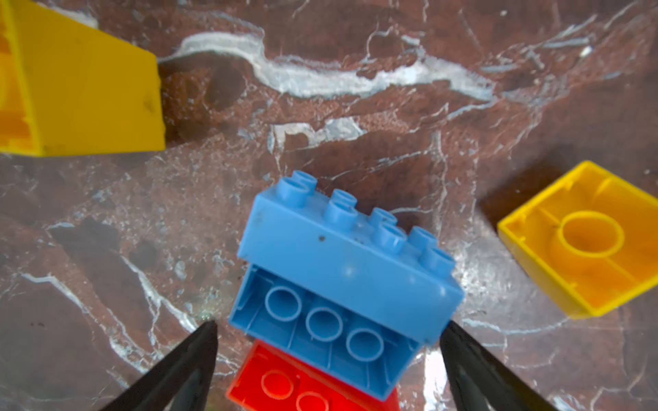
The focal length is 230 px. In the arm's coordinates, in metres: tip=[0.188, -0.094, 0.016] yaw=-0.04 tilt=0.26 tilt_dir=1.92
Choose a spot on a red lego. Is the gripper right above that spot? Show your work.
Red lego: at (275, 383)
Where the gripper would land: (325, 337)
Error right in the image ≈ -0.020 m
Error up in the image ≈ -0.017 m
Image right, in the arm's axes = (cos(yaw), sin(yaw)) = (cos(-0.04), sin(-0.04)) = (0.999, -0.040)
Image up, in the arm's axes = (-sin(yaw), cos(yaw)) = (0.040, 0.999)
Move = error right · image right + error up · image up = -0.020 · (0.999, -0.040) + (-0.017) · (0.040, 0.999) = (-0.021, -0.016) m
Goal = tip + move = (0.188, -0.094) + (-0.021, -0.016) = (0.167, -0.110) m
Length of the move = √((-0.021)² + (-0.016)²) = 0.026 m
Lined up (within 0.02 m)? 0.026 ≥ 0.02, so no
